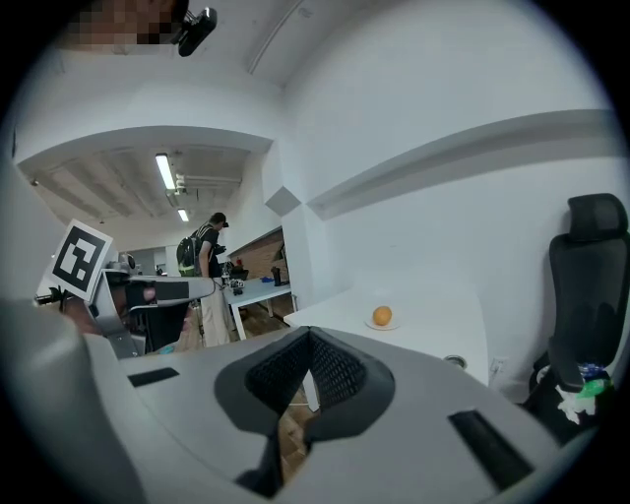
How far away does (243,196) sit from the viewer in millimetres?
2811

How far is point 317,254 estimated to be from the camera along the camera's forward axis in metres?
1.229

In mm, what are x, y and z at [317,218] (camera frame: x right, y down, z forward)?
(29, -294, 1265)

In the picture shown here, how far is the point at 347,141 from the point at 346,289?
107.3 cm

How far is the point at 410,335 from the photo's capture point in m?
0.416

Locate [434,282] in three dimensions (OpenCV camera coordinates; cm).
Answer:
(65.1, 16.2, 66.8)

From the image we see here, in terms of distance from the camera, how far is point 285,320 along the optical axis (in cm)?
73.9

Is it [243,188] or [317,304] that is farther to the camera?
[243,188]

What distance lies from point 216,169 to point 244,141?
2315 millimetres

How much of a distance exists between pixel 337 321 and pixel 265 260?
2.170 meters

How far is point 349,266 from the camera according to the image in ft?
3.679

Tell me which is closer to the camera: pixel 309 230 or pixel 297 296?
pixel 309 230

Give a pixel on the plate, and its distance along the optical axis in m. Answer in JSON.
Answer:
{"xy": [388, 327], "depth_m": 0.499}

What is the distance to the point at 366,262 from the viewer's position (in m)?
1.004

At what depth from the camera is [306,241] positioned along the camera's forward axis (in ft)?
3.947

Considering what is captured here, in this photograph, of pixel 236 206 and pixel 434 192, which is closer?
pixel 434 192

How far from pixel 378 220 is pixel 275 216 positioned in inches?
51.74

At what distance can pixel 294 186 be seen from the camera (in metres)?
1.162
